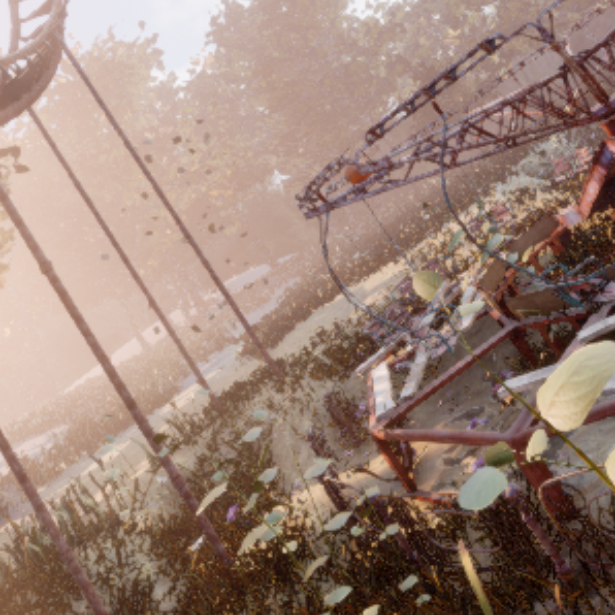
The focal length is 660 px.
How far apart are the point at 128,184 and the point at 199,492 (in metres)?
53.6

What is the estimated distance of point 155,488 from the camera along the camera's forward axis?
1666 cm

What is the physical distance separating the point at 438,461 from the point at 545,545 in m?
5.03

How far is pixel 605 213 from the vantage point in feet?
51.2

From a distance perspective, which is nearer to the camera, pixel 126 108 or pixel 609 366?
pixel 609 366

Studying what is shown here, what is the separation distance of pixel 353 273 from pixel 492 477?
1054 inches

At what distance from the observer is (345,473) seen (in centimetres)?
1300

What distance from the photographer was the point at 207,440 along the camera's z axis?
17.7 meters

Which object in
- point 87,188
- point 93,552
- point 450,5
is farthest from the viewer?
point 450,5

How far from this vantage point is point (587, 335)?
26.5 ft

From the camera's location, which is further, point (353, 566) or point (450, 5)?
point (450, 5)

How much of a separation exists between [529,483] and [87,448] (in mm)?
28764

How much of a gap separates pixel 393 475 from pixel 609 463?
6.79m

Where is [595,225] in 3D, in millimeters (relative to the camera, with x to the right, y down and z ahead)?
(6051, -1877, 14495)

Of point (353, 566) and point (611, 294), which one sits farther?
point (353, 566)

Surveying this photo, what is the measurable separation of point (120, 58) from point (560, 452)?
7530cm

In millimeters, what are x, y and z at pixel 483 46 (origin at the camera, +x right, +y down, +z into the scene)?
(1733, -2596, 6280)

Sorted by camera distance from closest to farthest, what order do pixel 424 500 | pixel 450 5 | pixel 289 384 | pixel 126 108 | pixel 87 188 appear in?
pixel 424 500 → pixel 289 384 → pixel 87 188 → pixel 450 5 → pixel 126 108

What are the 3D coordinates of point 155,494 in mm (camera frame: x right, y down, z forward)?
(-3626, 4153, 16396)

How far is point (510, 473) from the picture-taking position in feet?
28.7

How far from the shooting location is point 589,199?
44.8 feet

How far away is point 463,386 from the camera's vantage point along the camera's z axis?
43.6ft

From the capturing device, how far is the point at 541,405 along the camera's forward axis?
3946 mm
